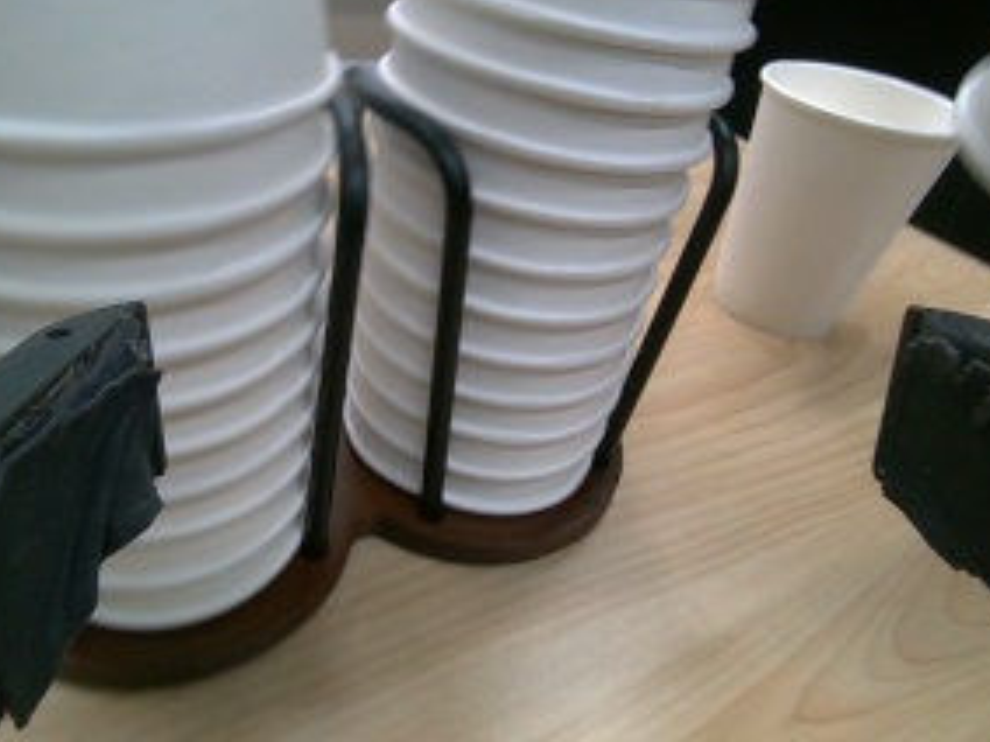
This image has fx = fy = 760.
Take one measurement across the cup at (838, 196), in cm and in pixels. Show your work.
Actual size ≈ 13.0 cm
Opposite edges: (805, 337), (869, 71)
Apparent size = √((869 - 805)² + (337 - 71)²) = 274 px
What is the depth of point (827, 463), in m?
0.290
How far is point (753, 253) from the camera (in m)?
0.353
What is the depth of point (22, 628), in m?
0.068
